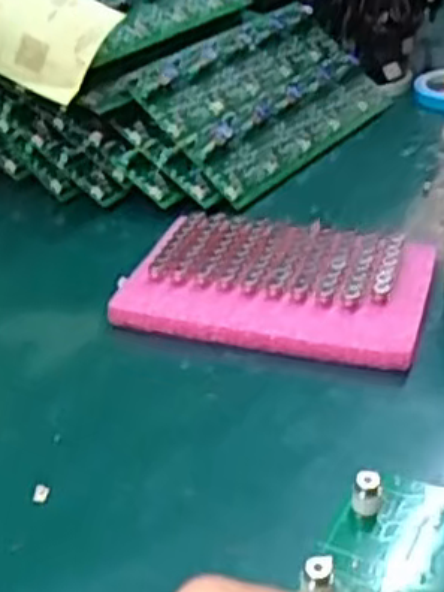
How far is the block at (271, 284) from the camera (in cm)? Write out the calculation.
Opposite edges: (121, 279), (422, 327)
Physical span ~ 15.4 cm
Apparent span = sqrt((422 - 121)**2 + (327 - 279)**2) = 305 px
Focal length ~ 950 px
Depth = focal length * physical span / apparent span = 950 * 15.4 / 305 = 48.0 cm
